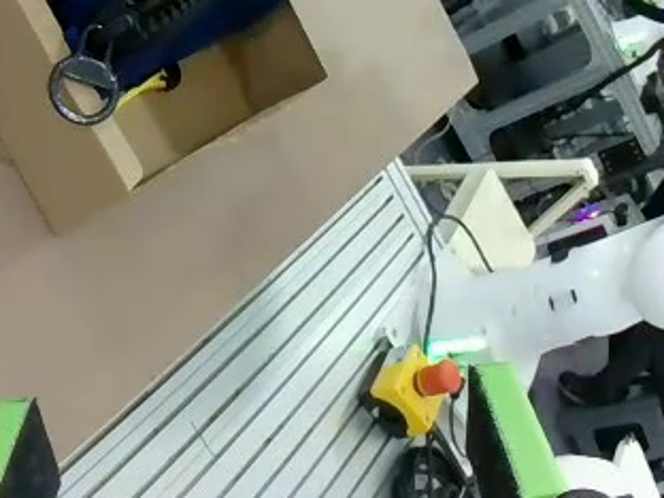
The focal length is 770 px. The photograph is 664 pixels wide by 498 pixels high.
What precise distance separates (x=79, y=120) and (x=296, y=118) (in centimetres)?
31.5

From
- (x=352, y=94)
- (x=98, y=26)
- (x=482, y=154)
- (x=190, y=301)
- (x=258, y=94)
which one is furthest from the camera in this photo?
(x=482, y=154)

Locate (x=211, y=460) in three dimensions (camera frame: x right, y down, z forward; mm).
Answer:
(-107, 196, 688)

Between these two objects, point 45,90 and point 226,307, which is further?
point 226,307

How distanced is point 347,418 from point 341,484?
0.245ft

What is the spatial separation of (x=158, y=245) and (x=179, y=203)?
0.138ft

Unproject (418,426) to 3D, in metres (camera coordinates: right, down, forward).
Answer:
(0.099, 0.201, 0.856)

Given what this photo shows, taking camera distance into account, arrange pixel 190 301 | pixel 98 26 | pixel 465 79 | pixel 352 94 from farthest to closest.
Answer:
pixel 465 79 → pixel 352 94 → pixel 190 301 → pixel 98 26

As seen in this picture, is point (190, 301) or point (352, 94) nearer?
point (190, 301)

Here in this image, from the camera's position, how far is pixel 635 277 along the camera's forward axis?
2.616 feet

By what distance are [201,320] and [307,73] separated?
0.694 feet

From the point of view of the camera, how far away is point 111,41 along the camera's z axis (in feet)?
1.349

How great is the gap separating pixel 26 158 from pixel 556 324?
0.637 m

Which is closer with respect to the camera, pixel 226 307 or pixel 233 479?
pixel 226 307

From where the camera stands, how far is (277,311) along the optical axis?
805 mm

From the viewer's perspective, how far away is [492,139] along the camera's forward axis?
2.857 meters

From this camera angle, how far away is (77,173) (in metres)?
0.431

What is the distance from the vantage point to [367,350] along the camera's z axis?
2.948 ft

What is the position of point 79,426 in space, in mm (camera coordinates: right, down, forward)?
(-152, 112, 448)

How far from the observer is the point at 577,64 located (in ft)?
8.345

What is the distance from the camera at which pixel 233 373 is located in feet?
2.411

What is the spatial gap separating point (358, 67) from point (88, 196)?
43.1 cm

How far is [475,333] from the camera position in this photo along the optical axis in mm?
926
